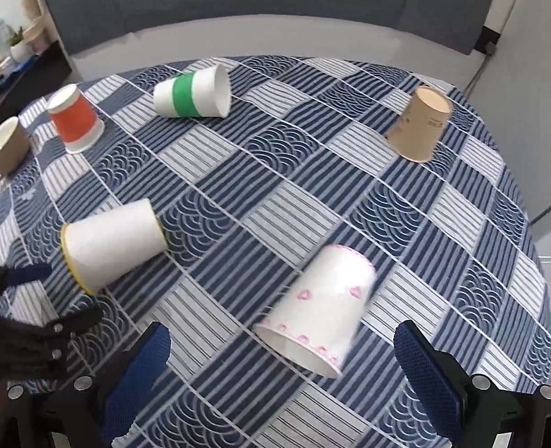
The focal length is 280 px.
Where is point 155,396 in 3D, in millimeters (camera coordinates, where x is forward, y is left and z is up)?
(202, 111, -154)

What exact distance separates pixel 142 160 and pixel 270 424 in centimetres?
33.1

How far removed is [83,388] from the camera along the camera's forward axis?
2.27 inches

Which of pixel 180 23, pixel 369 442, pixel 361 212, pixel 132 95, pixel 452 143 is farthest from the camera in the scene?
pixel 180 23

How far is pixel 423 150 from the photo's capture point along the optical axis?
1.035ft

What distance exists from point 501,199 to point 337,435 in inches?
15.07

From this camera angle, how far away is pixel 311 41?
60.4 centimetres

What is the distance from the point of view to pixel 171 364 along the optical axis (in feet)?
0.71

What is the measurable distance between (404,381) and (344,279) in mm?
127

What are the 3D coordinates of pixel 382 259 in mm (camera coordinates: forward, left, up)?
(269, -110, -35)

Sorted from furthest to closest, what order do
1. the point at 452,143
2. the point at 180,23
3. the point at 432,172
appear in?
the point at 180,23, the point at 452,143, the point at 432,172

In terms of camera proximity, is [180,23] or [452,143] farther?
[180,23]

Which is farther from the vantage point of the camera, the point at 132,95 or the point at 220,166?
the point at 132,95

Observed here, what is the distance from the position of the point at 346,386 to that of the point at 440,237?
0.20m

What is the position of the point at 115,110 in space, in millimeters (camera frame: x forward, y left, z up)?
(380, 262, 193)

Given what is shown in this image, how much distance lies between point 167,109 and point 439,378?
15.14 inches

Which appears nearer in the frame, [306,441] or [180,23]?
[306,441]

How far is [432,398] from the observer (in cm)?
6.9

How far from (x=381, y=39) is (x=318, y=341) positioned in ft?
2.41

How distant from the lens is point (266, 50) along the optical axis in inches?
24.88

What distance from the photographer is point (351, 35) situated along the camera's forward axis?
57.6 centimetres

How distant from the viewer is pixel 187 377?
8.39 inches

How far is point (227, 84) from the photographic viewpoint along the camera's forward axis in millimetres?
354
